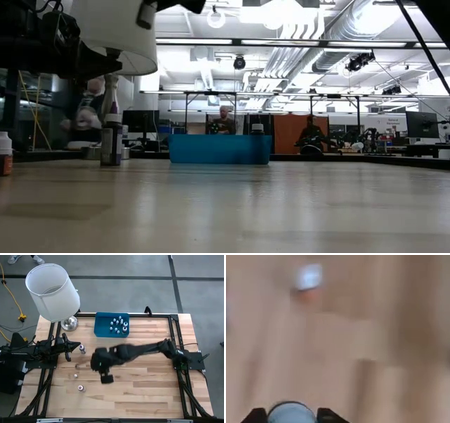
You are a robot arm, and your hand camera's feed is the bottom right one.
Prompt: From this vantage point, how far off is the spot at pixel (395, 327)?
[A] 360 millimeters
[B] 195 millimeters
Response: A

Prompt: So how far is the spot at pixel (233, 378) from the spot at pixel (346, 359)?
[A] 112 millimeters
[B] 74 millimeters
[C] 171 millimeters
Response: A

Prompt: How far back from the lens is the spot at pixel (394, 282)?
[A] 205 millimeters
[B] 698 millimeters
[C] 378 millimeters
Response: C

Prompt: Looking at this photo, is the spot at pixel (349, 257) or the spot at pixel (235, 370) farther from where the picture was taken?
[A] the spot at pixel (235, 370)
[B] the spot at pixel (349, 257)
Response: B

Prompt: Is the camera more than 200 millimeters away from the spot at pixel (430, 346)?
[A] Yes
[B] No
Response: A

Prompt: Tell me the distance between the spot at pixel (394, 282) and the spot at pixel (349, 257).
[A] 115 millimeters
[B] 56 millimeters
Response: B

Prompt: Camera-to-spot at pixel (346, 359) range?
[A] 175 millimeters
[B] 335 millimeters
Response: B

